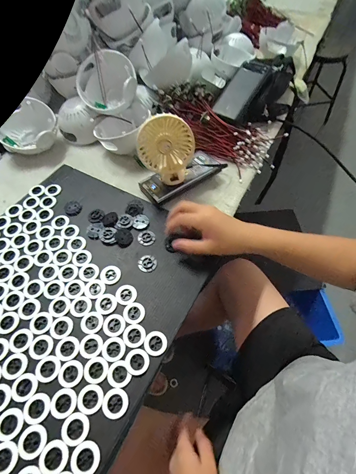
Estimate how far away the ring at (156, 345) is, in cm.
31.1
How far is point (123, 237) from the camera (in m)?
0.397
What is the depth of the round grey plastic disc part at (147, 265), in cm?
37.5
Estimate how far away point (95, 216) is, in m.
0.424
